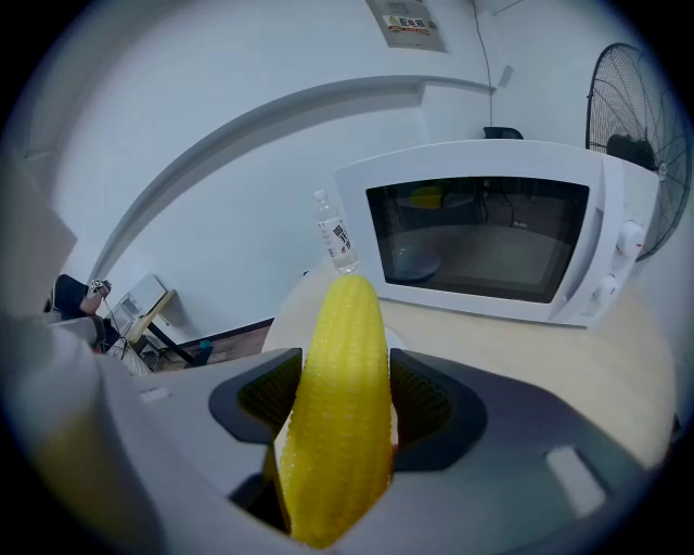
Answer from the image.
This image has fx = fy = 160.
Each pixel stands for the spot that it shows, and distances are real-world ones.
1. Quick check: how far is the spot at pixel x=420, y=265 from the spot at pixel x=294, y=389? A rough figure will do.
228 mm
2. Range to the spot at pixel x=420, y=265? A rough figure will do.
239 mm
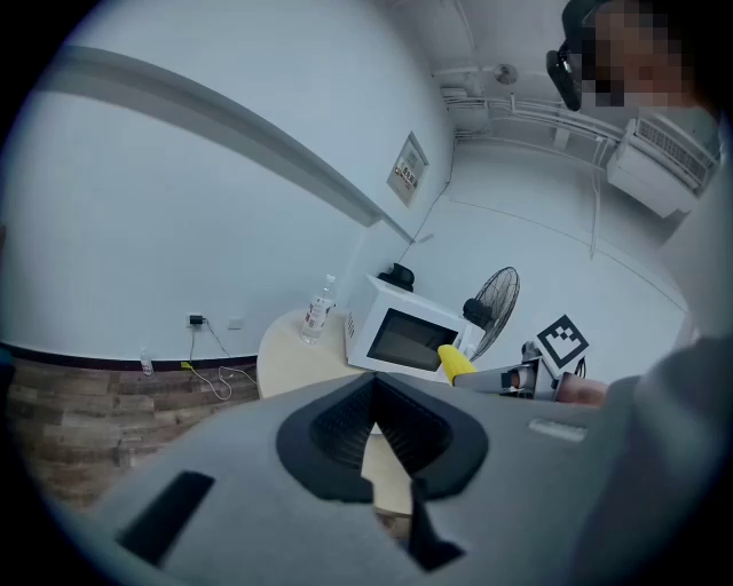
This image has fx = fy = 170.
3. Quick check: how far is the spot at pixel x=474, y=143 from the spot at pixel x=336, y=218? A rough figure will do.
2172 mm
4. Range to the spot at pixel x=436, y=293? A rough figure will do.
1781 mm
